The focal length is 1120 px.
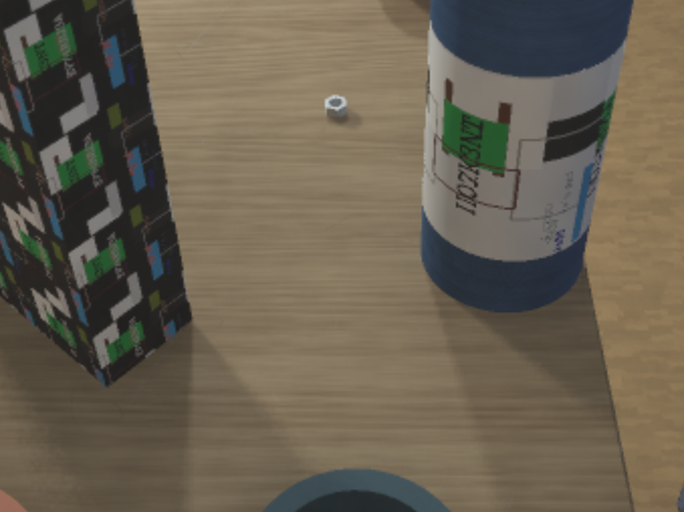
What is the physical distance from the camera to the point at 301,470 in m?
0.531

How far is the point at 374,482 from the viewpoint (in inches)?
19.63

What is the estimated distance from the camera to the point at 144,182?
507 millimetres

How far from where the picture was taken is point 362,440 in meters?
0.542

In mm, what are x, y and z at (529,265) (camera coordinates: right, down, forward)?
(94, 4, 568)

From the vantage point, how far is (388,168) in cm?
67.3

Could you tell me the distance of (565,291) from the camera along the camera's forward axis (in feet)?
1.973

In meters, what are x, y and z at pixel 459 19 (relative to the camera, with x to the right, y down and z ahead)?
(0.050, -0.101, 0.478)

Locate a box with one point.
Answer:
(7, 83)

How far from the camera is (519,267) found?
569mm

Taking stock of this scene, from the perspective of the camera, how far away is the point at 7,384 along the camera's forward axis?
0.569 meters
